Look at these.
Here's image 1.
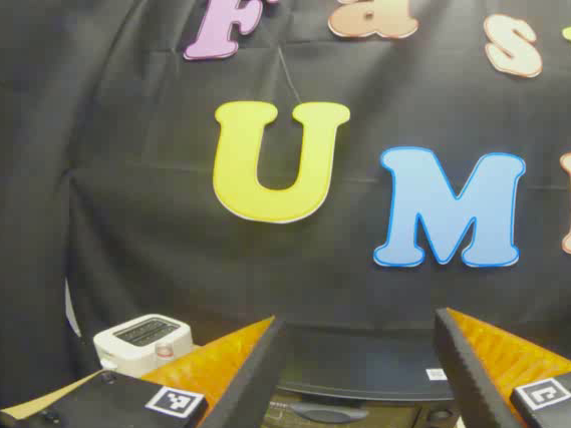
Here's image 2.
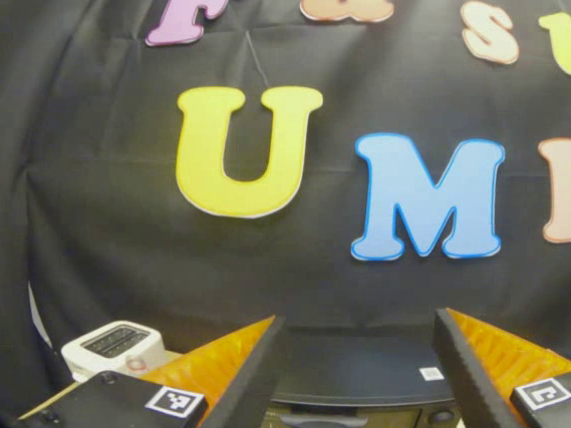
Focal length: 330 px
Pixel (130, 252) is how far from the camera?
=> 0.729 metres
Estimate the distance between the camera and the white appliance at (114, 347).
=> 0.519 metres
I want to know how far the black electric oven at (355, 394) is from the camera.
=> 0.378 metres
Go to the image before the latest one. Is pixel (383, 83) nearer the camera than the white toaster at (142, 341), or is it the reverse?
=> the white toaster at (142, 341)
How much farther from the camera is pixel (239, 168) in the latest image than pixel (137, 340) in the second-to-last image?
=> 0.139 metres
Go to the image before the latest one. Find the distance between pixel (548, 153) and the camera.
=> 0.588 metres
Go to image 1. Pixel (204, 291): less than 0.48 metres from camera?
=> no
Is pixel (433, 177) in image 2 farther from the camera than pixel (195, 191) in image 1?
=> no
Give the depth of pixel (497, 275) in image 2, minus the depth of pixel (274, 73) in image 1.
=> -0.155 metres
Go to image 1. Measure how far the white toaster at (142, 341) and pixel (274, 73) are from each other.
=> 0.802 metres
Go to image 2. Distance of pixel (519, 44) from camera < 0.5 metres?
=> no
